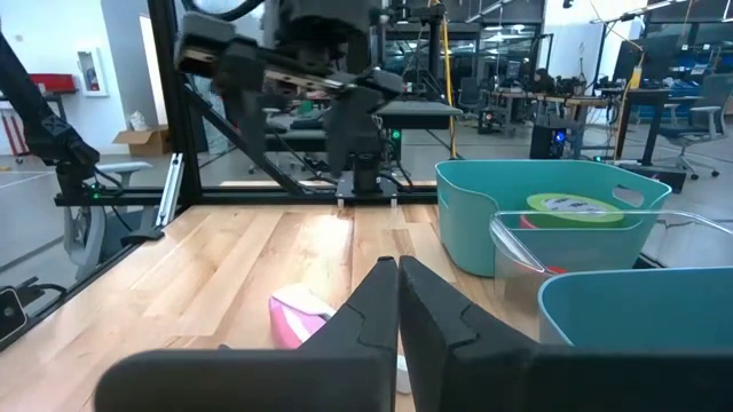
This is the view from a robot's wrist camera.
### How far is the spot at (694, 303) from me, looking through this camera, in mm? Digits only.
271

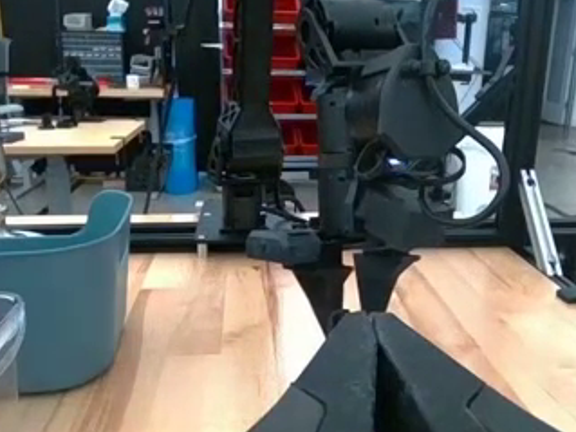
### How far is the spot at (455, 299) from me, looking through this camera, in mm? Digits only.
619

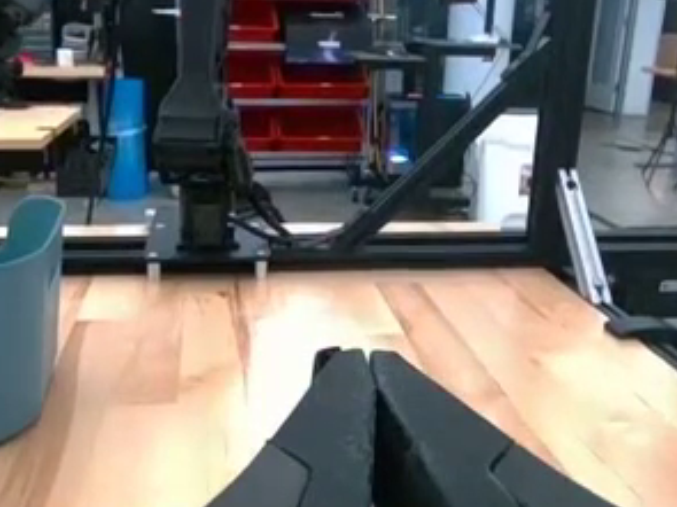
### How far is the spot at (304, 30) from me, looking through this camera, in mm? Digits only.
4458

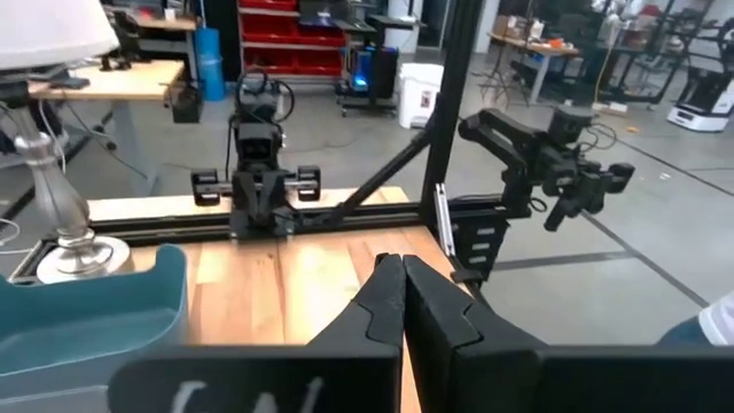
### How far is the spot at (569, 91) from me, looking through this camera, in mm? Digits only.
4898

